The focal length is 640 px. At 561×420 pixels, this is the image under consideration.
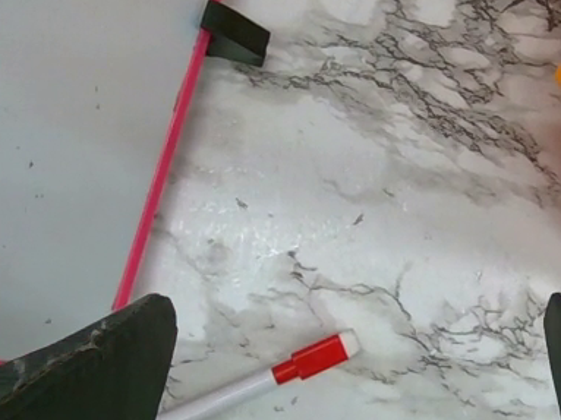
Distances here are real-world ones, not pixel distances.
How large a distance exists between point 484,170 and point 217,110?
0.13 meters

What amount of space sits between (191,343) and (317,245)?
0.237 feet

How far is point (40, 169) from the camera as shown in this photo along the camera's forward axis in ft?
0.81

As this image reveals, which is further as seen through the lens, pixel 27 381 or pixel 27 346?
pixel 27 346

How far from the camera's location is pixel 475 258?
11.78 inches

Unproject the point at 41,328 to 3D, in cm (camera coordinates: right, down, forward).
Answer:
(-8.9, 4.5, 25.8)

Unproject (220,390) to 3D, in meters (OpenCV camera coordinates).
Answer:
(-0.026, 0.080, 0.289)

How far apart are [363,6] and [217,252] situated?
0.14 meters

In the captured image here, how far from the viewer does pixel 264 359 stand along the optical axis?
0.29 meters

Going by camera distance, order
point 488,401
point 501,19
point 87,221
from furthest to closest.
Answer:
point 501,19 → point 488,401 → point 87,221

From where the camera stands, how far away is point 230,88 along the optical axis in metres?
0.31

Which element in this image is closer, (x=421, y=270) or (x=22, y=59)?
(x=22, y=59)

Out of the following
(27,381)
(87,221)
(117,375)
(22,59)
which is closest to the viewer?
(27,381)

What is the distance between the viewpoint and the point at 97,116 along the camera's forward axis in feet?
0.86

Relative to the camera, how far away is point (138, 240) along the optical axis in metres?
0.28

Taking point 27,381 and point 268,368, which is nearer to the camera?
point 27,381

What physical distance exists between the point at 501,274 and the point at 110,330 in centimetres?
22.4

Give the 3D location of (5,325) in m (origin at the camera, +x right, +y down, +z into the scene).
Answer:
(-0.097, 0.042, 0.248)

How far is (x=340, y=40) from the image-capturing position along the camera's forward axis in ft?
1.04

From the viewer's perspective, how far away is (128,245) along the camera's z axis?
280 mm

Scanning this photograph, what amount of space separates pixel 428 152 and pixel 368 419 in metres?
0.13

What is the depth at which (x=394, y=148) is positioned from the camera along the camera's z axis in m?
0.31

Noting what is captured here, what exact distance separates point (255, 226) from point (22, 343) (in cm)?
10.6
